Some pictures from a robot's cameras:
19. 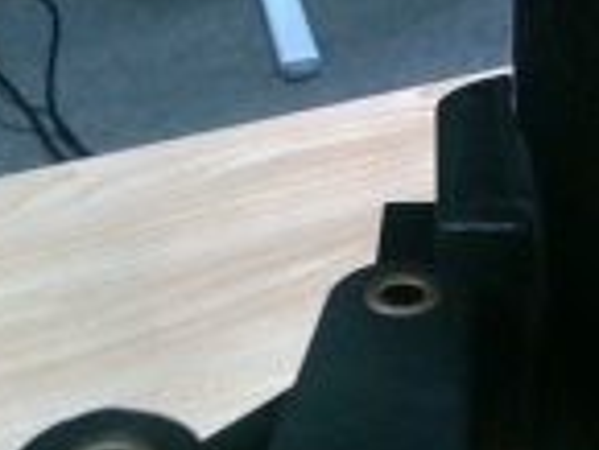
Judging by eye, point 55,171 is 505 millimetres from the camera.
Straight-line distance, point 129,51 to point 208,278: 1183 millimetres.
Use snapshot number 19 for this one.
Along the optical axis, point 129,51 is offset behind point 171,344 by 1139 millimetres.
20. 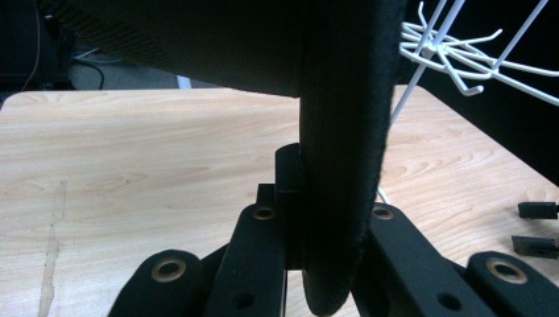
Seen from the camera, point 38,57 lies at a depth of 1144 millimetres.
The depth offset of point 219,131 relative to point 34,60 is -728 millimetres.
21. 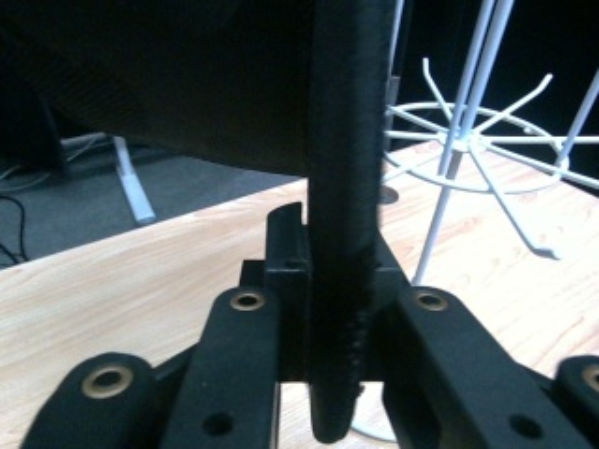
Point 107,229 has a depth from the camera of 1346 millimetres.
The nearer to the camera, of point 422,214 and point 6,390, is point 6,390.
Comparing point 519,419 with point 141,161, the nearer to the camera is point 519,419.
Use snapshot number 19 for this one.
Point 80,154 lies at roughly 1379 millimetres from the camera.
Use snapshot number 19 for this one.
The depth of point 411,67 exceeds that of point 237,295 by 1016 millimetres.
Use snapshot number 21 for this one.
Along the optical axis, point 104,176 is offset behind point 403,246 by 1136 millimetres.
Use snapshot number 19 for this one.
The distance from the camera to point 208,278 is 440 millimetres.
